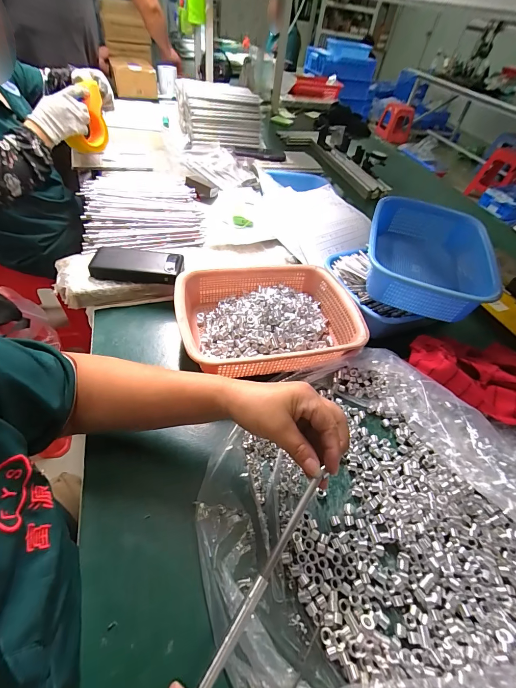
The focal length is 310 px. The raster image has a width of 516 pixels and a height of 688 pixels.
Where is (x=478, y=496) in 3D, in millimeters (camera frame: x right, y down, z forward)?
(279, 193, 392)

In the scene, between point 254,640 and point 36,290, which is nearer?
point 254,640

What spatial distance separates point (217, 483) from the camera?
1.242 ft

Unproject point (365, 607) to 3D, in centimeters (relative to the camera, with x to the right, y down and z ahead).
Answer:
(11.0, 26.9, 31.6)

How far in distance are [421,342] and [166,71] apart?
1673 millimetres

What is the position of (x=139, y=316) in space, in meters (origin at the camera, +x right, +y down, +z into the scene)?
(-0.212, -0.050, 0.555)

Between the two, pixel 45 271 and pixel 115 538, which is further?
pixel 45 271

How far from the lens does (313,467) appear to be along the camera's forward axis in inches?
11.74

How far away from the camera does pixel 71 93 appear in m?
0.651

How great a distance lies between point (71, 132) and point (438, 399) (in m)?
0.910

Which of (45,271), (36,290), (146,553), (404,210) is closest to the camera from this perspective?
(146,553)

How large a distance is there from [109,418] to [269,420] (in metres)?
0.184

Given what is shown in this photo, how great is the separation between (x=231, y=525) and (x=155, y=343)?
0.298m

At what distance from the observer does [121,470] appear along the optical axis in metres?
0.383

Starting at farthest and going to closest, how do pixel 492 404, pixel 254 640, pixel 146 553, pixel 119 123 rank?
pixel 119 123 → pixel 492 404 → pixel 146 553 → pixel 254 640

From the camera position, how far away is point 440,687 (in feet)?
0.908

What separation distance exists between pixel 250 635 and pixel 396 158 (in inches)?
57.08

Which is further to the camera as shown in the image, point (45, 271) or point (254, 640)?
point (45, 271)

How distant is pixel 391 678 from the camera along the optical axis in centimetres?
27.8

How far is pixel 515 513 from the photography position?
1.247 ft

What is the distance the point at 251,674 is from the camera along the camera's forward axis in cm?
27.8

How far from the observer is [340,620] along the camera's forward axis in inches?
12.03

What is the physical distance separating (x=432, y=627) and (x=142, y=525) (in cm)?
31.7
